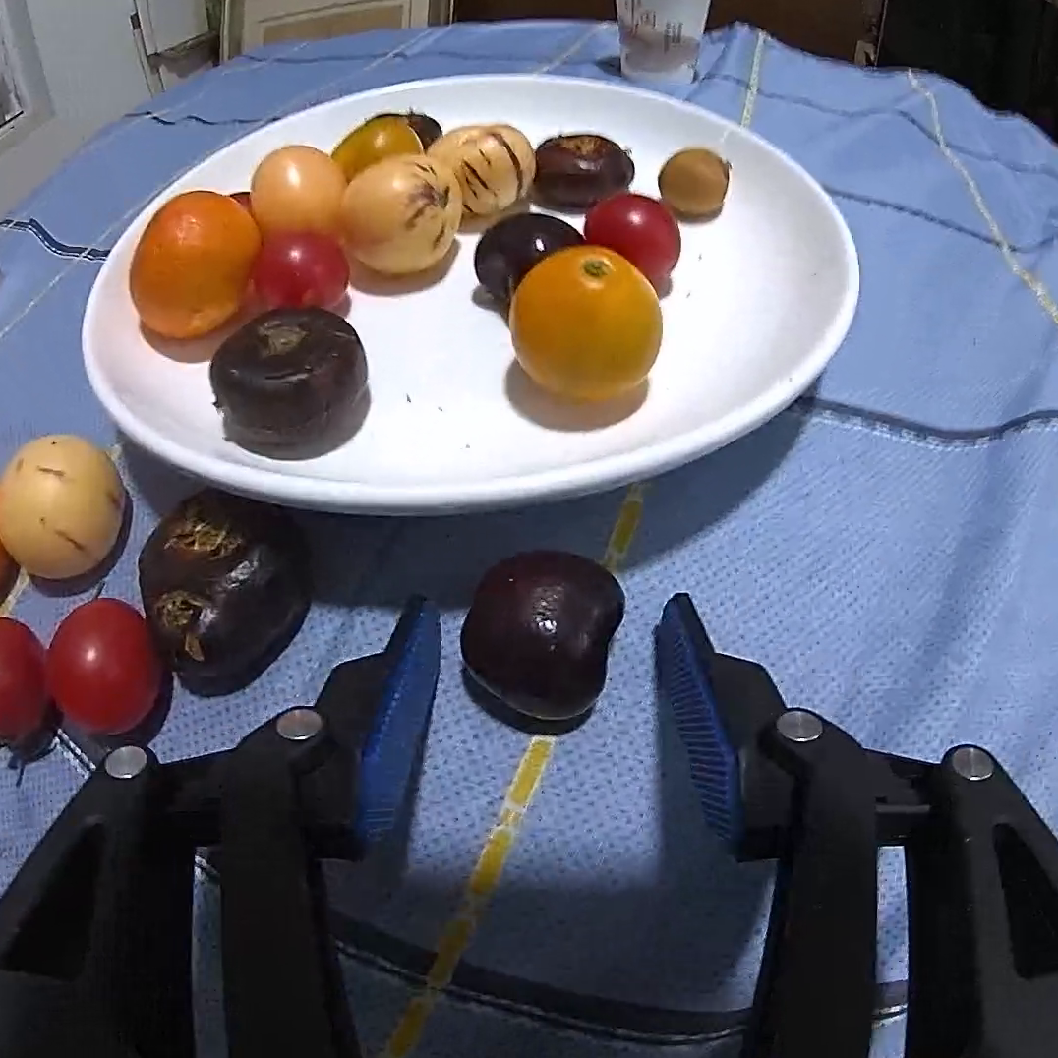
Input: Tell me the distance between the camera and the white plate @ (758, 309). Answer in millimeters. Just the number.
Output: 175
Input: Planning a pinch grasp on the dark glossy chestnut-like fruit @ (546, 615): how wide is it in millimeters? Just the number.
Output: 27
Input: How far does the dark glossy chestnut-like fruit @ (546, 615) lie from the point of view of this shot in millimeters? Just the number.
Output: 105
